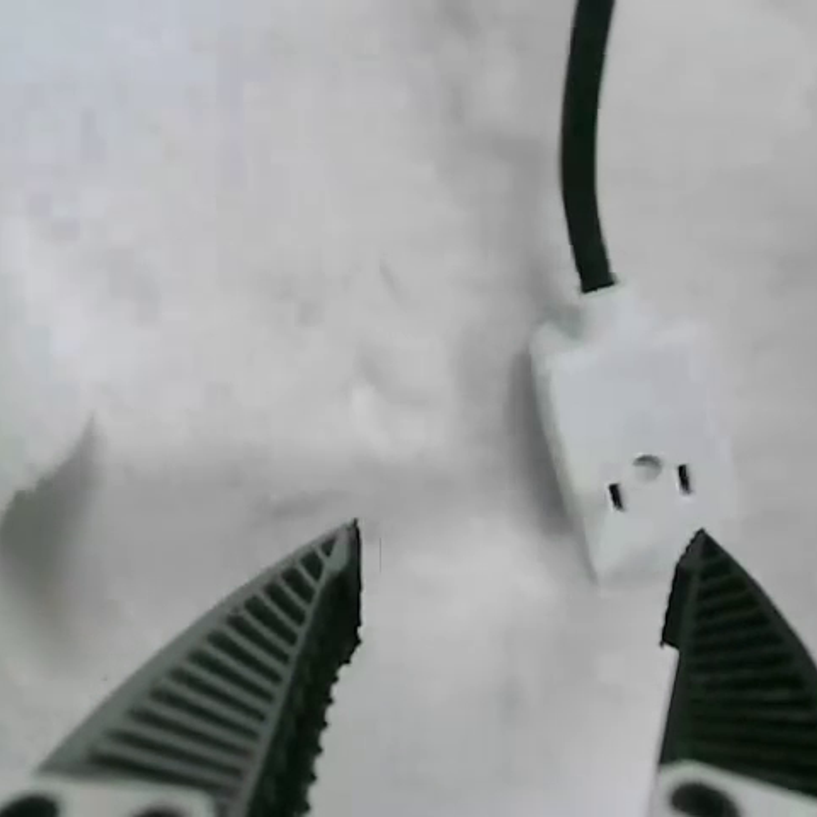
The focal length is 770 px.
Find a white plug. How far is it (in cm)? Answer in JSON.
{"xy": [628, 412], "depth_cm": 14.3}
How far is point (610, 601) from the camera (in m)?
0.17
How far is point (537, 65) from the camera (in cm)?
11.8
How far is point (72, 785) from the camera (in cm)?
7.5
